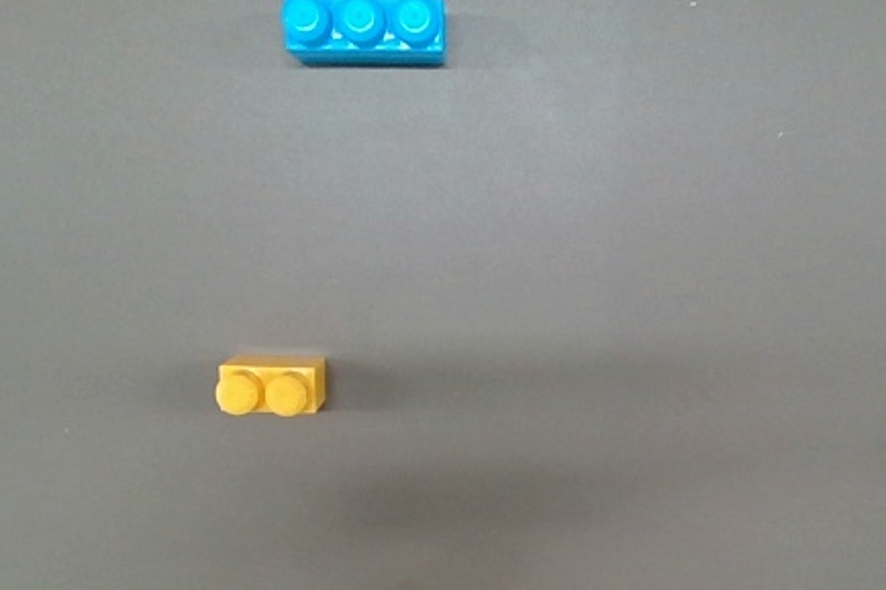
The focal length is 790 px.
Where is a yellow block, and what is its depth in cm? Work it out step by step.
Pixel: (258, 384)
Edges: (219, 383), (325, 387)
Size in the image = sqrt((325 - 219)**2 + (387 - 383)**2) = 106 px
True size ~ 6.6 cm
Distance = focal length * true size / size in the image = 790 * 6.6 / 106 = 49.2 cm
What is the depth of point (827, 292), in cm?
55.1
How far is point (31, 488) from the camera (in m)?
0.56
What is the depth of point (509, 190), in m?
0.53
